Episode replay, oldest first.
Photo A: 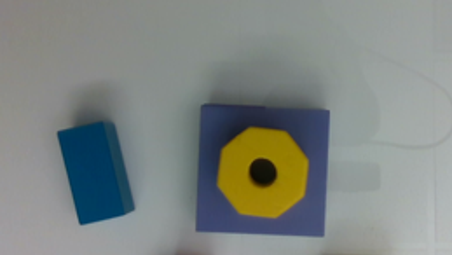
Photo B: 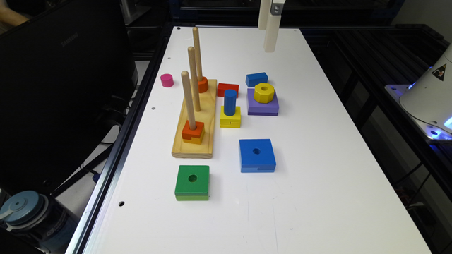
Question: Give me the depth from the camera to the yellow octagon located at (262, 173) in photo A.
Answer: approx. 32 cm

